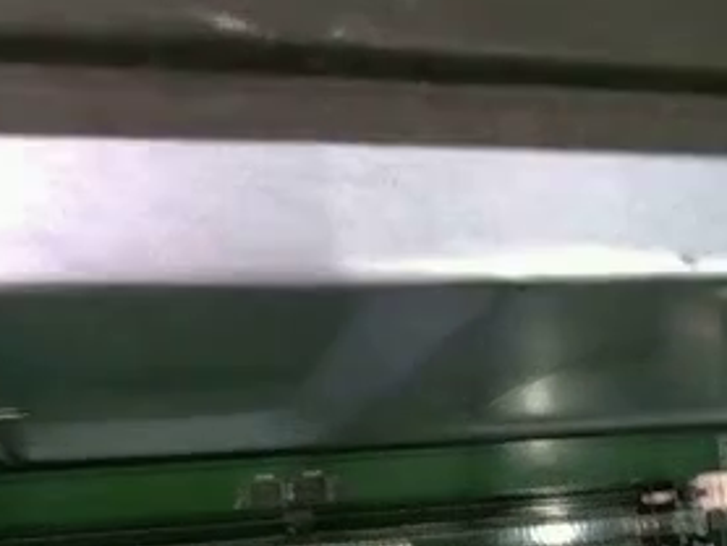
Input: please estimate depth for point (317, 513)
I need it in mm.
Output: About 188 mm
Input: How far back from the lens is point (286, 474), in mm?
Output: About 189 mm
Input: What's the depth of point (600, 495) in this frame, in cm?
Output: About 19.8 cm
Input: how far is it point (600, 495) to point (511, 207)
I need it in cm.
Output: About 16.1 cm
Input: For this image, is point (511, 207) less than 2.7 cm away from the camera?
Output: Nope
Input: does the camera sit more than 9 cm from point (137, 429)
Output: Yep
